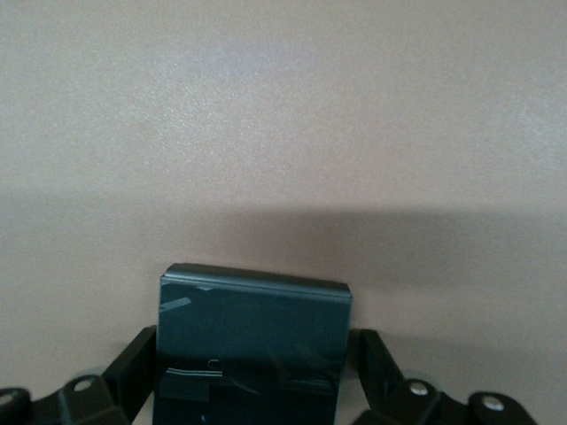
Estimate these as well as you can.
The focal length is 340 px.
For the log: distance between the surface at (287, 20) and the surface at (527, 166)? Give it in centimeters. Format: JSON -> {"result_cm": 11.1}
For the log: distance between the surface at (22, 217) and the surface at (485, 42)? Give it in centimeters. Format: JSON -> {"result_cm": 20.1}
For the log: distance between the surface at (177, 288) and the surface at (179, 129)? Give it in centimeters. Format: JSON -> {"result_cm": 6.3}
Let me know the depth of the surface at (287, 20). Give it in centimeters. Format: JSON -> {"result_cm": 13.3}
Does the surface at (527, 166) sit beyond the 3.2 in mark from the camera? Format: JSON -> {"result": true}
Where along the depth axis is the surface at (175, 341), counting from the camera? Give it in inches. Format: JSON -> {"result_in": 5.0}
